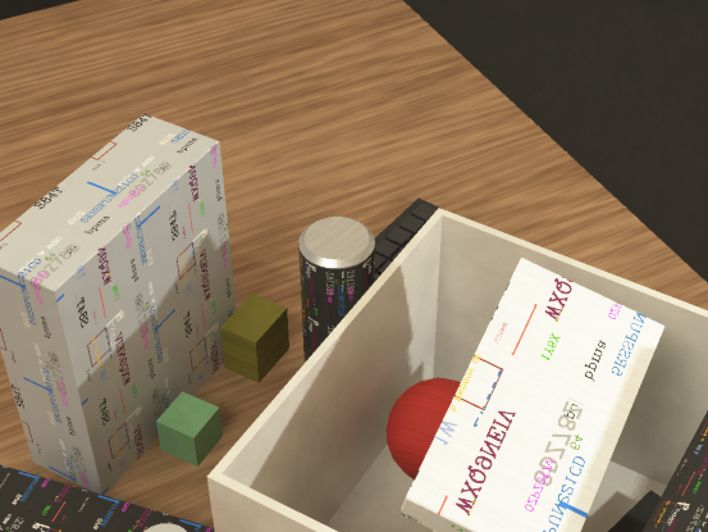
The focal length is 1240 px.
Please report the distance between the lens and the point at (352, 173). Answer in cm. 112.9
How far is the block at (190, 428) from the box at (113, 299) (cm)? 12.8
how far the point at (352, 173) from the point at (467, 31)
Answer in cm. 156.8
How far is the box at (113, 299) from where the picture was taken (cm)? 79.1
